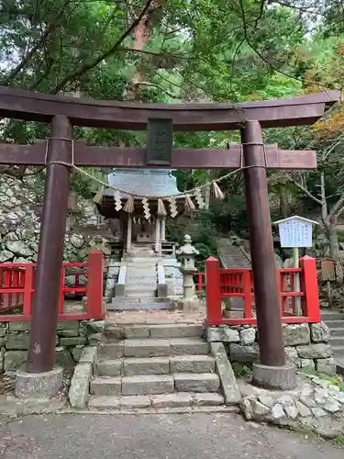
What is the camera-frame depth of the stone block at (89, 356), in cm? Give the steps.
Opposite edges: (80, 355), (97, 355)
Actual size across the view ≈ 26.1 cm
Size in the image = 97 - 80 = 17 px
Focal length ≈ 320 px
Distance from the camera = focal length * actual size / size in the image = 320 * 26.1 / 17 = 491.3 cm
